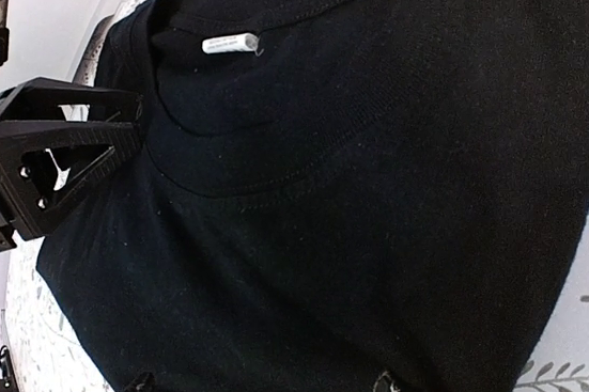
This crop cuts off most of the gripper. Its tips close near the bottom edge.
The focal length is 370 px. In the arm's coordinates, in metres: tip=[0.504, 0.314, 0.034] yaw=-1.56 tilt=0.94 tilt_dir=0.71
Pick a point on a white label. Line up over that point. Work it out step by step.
White label: at (246, 42)
Spot straight below the gripper: (296, 379)
Offset right in the picture: about -0.015 m
Offset up in the picture: about 0.124 m
Picture right, in the arm's axes = (cos(yaw), sin(yaw)) = (cos(-1.56), sin(-1.56)) = (0.011, -1.000)
Picture up, in the arm's axes = (-sin(yaw), cos(yaw)) = (1.000, 0.011)
Move = offset right * picture right + offset up * picture up = -0.015 * (0.011, -1.000) + 0.124 * (1.000, 0.011) = (0.124, 0.016) m
Target = tip + move = (0.504, 0.314) + (0.124, 0.016) = (0.628, 0.330) m
Length of the move = sqrt(0.124^2 + 0.016^2) = 0.125 m
Lined up before the move (within 0.02 m)? 0.125 >= 0.02, so no
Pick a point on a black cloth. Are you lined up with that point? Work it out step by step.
Black cloth: at (351, 202)
Spot straight below the gripper: (296, 379)
Offset right in the picture: about 0.023 m
Offset up in the picture: about 0.052 m
Picture right, in the arm's axes = (cos(yaw), sin(yaw)) = (cos(-1.56), sin(-1.56)) = (0.011, -1.000)
Picture up, in the arm's axes = (-sin(yaw), cos(yaw)) = (1.000, 0.011)
Move = offset right * picture right + offset up * picture up = 0.023 * (0.011, -1.000) + 0.052 * (1.000, 0.011) = (0.052, -0.022) m
Target = tip + move = (0.504, 0.314) + (0.052, -0.022) = (0.556, 0.292) m
Length of the move = sqrt(0.052^2 + (-0.022)^2) = 0.056 m
Lined up (within 0.02 m)? 0.056 >= 0.02, so no
